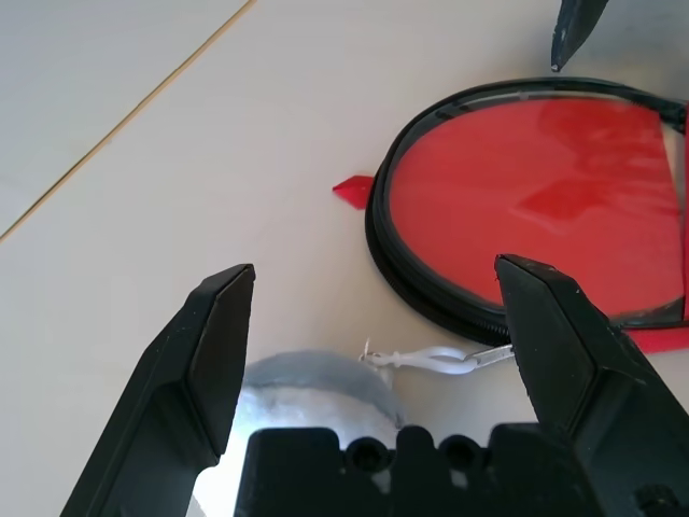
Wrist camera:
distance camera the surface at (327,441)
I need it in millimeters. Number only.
65
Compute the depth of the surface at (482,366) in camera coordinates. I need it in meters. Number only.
0.202
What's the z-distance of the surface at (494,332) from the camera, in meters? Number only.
0.202
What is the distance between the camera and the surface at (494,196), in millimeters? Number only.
245
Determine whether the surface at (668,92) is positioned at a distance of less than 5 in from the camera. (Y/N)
N
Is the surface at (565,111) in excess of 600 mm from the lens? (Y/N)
N
